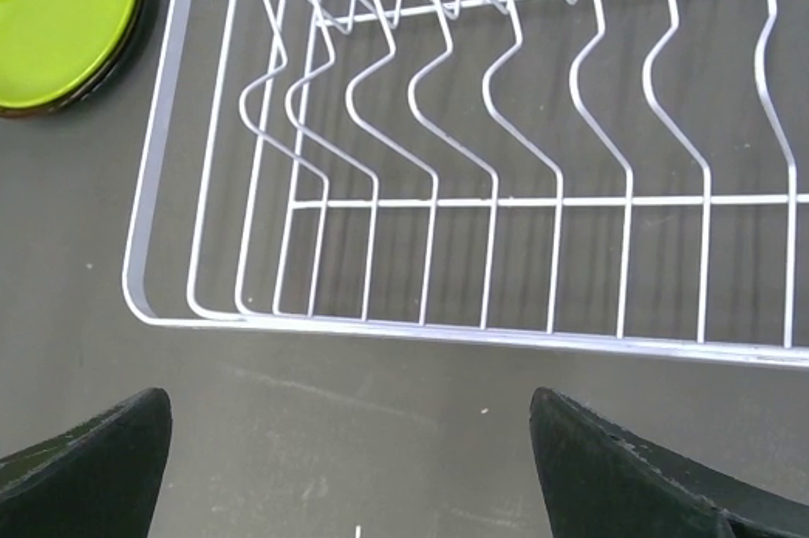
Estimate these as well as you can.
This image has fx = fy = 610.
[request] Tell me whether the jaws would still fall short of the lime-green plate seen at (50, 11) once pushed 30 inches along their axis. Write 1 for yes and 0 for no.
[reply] 0
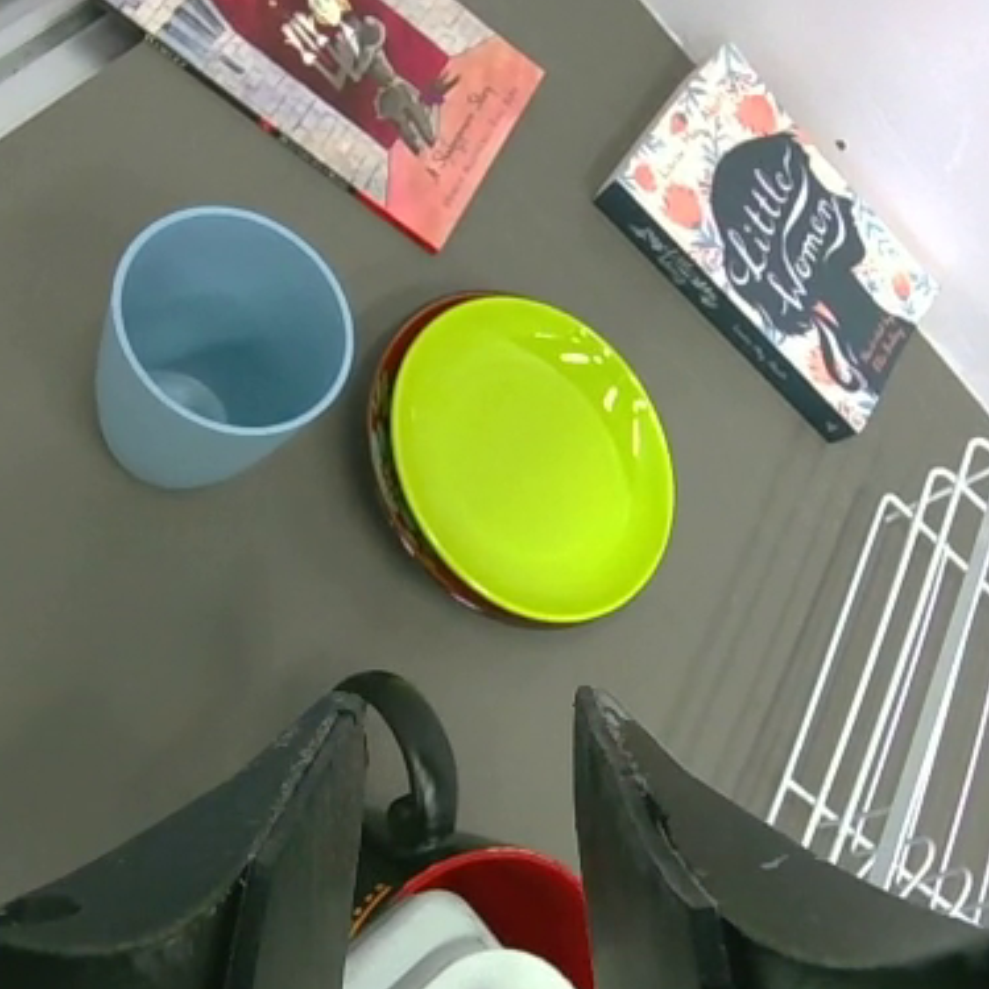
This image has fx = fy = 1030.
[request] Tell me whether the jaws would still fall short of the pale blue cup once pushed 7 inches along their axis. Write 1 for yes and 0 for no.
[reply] 1
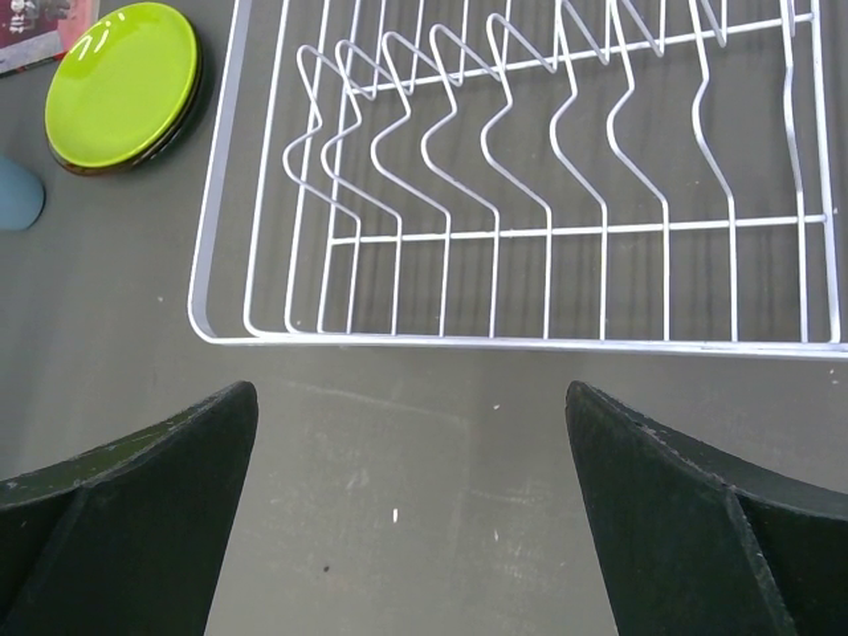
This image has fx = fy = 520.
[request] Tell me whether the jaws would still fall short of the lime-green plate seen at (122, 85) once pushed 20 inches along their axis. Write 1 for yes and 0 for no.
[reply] 0
